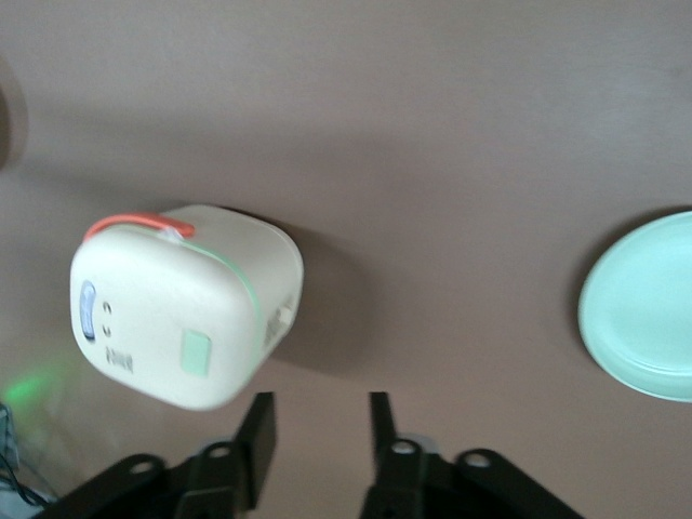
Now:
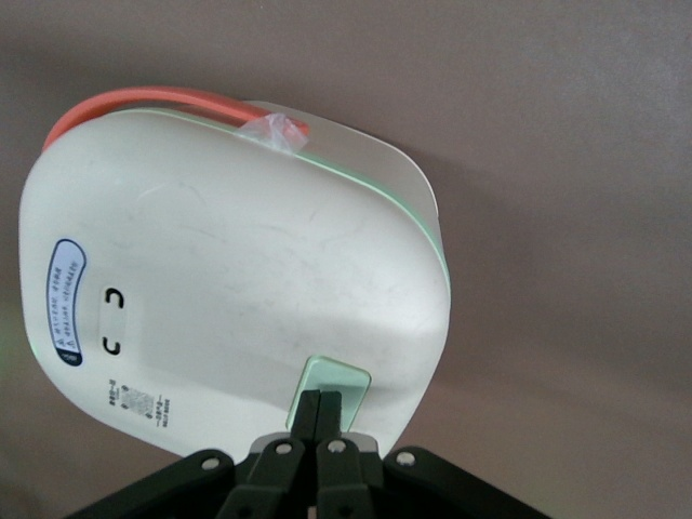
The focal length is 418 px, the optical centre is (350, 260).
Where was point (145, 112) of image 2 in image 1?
[120, 228]
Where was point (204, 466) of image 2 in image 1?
on the gripper
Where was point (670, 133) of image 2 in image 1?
[431, 209]
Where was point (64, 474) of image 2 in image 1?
[102, 461]
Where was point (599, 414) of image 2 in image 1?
[441, 396]
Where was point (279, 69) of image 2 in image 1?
[216, 185]
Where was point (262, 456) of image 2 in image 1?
on the gripper
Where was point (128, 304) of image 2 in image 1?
[112, 311]
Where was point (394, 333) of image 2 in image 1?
[216, 318]
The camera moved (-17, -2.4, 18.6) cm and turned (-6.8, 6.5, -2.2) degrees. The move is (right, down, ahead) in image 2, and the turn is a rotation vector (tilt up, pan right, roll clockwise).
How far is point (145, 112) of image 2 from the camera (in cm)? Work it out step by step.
In image 1: (120, 228)
Lens distortion: small
Corrected for the turn = (120, 228) rotated by (6.8, -6.5, 2.2) degrees = (51, 162)
Disparity in x = 51 - 145 = -94 px
Pixels from centre = 51 - 350 = -299 px
Depth = (focal length * move right - pixels from centre * move ahead) / disparity = (418 * (-17) - (-299) * 18.6) / (-94) = (-7106 - (-5561.4)) / (-94) = -1544.6 / (-94) = 16.4 cm
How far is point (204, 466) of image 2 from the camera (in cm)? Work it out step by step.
In image 1: it moves with the camera, so can't triangulate
Depth by eye ≈ 10.1 cm
